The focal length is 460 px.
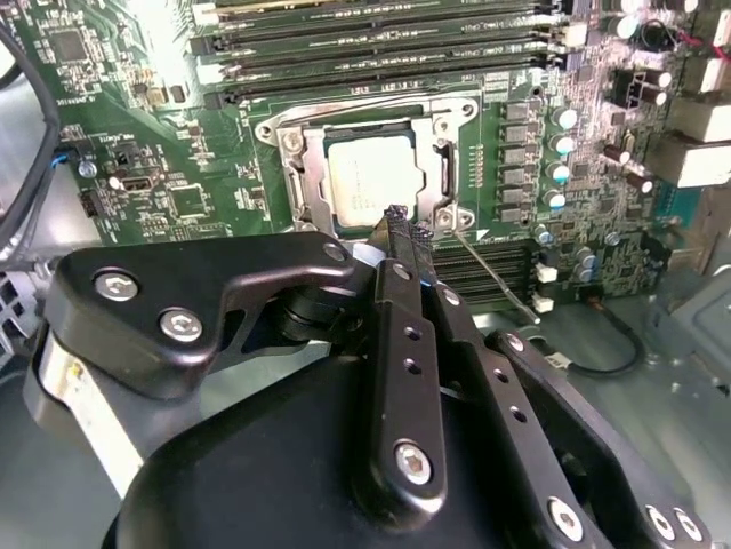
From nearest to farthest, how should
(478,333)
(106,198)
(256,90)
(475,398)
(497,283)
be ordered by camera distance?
(475,398) → (478,333) → (256,90) → (106,198) → (497,283)

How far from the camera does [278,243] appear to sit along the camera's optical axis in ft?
0.342

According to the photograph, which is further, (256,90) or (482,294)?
(482,294)

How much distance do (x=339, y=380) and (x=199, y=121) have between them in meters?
0.168

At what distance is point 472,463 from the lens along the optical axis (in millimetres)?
76

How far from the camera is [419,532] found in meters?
0.061

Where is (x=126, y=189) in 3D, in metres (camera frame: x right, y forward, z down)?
(-0.116, 0.220, -0.041)

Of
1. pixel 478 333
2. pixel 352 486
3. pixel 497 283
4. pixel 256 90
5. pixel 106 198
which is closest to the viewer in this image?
pixel 352 486

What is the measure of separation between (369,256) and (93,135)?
0.158m

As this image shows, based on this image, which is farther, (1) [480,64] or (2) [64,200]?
(2) [64,200]

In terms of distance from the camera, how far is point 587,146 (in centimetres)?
22.0

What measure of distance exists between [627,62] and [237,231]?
0.658 feet

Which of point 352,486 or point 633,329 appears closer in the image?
point 352,486

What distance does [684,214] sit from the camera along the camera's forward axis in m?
0.231

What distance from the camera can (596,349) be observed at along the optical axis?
237mm

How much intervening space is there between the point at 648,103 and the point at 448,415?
7.93 inches

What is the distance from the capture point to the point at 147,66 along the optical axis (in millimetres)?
193

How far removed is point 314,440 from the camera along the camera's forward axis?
0.067 m

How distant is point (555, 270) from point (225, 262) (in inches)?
7.63

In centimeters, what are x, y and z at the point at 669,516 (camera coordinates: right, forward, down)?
(5.4, 8.0, 4.3)

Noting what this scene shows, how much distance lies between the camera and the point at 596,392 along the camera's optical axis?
215 millimetres

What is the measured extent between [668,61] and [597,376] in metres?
0.149

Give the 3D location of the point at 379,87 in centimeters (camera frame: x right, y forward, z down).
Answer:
(0.7, 20.0, -8.2)
